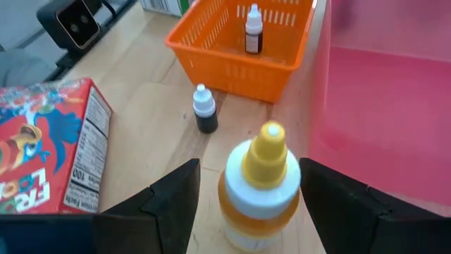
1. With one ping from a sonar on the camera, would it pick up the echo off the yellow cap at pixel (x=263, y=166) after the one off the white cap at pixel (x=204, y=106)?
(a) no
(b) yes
(a)
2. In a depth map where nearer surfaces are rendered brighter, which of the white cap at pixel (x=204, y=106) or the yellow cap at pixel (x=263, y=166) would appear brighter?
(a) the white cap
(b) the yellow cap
(b)
